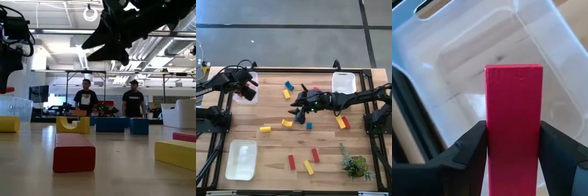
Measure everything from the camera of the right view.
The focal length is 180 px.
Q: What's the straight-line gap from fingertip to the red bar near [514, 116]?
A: 0.019 metres
